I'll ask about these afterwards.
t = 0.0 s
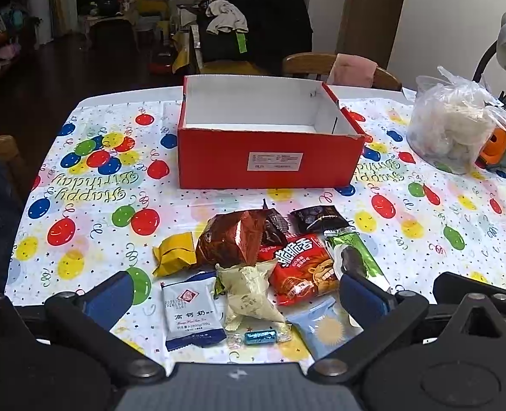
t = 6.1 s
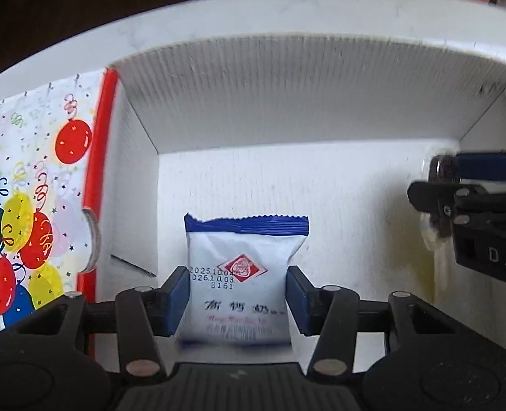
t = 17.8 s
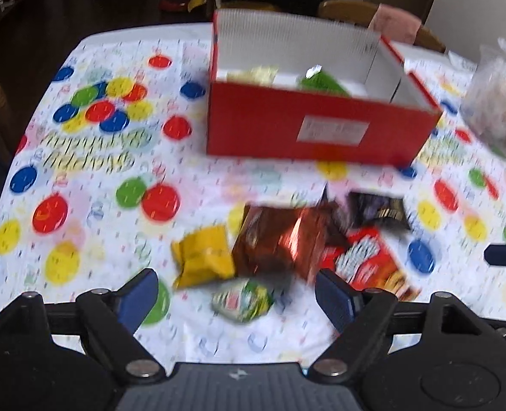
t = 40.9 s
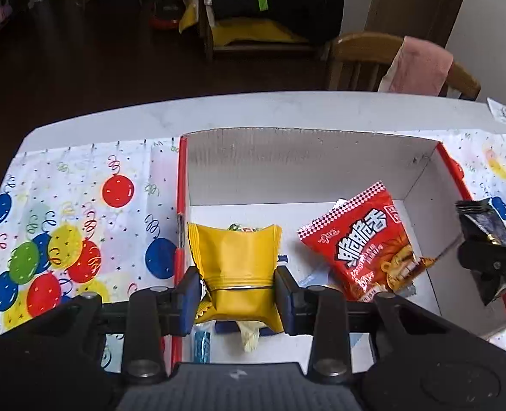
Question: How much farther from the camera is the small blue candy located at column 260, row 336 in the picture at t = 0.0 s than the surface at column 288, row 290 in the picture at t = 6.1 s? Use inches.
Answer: 7 inches

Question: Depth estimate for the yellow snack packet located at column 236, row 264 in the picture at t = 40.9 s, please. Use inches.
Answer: 6 inches

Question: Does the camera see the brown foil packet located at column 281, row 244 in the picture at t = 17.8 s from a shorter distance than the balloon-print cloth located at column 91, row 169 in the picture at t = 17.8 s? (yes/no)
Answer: Yes

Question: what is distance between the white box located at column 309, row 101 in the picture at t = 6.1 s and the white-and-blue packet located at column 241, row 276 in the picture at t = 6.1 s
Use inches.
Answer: 5 inches

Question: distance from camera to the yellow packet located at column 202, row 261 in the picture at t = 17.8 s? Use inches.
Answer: 11 inches

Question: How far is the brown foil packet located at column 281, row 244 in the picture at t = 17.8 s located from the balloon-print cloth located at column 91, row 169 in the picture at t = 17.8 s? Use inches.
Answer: 9 inches

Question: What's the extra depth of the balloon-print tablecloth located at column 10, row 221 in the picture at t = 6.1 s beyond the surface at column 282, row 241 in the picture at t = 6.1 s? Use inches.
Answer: 3 inches

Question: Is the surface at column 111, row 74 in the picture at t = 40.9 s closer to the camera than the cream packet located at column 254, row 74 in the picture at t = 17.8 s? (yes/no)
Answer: No

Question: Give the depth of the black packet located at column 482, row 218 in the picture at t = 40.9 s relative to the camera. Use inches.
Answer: 7 inches

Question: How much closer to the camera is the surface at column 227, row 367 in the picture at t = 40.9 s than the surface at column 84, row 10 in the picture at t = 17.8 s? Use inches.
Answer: 86 inches

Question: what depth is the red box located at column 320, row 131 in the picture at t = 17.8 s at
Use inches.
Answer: 14 inches

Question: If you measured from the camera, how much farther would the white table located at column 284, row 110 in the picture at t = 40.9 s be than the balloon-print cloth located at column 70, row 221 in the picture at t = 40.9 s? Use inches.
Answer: 6 inches

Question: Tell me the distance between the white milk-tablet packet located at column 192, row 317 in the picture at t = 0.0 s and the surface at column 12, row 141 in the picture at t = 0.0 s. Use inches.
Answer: 23 inches

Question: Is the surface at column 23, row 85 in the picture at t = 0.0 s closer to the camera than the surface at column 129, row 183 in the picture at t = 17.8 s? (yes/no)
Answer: No

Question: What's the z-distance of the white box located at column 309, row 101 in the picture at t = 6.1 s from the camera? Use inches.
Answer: 8 inches

